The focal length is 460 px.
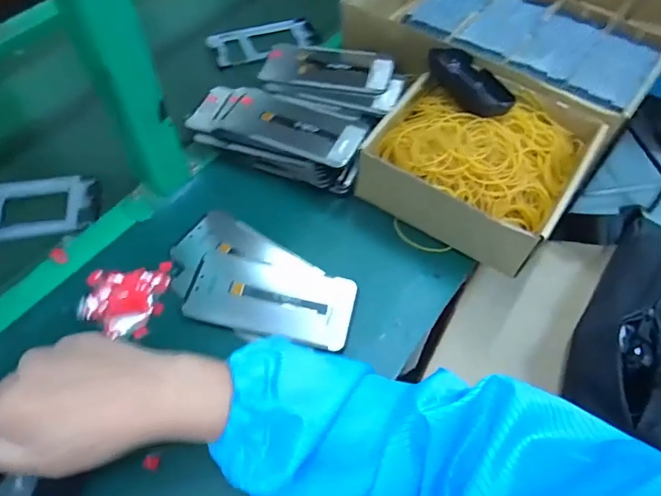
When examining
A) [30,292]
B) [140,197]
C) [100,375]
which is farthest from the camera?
[140,197]

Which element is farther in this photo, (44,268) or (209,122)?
(209,122)

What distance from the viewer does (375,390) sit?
32.6 cm

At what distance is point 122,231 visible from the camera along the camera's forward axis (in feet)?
1.596

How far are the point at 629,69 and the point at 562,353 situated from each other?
0.333 m

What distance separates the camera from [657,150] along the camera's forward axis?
4.982ft

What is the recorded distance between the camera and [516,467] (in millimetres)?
280

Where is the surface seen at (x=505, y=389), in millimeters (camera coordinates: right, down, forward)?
(117, 94, 309)

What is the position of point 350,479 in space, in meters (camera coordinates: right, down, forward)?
(0.013, 0.152, 0.298)

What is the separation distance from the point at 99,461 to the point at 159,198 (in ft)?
0.965

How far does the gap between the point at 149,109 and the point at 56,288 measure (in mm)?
192

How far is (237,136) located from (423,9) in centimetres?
29.5

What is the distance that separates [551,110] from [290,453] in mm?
449

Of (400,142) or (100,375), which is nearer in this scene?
(100,375)

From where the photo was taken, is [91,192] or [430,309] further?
[91,192]

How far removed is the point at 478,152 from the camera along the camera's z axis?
0.460 meters

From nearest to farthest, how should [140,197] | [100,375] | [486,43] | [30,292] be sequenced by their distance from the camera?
[100,375] → [30,292] → [140,197] → [486,43]

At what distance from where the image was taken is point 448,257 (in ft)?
1.572

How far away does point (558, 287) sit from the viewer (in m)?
0.524

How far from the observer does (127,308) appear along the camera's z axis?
426 mm

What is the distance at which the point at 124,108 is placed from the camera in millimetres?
402

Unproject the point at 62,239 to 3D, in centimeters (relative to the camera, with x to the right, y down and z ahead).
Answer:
(-28.9, -0.9, 49.1)

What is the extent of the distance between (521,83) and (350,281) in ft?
0.969
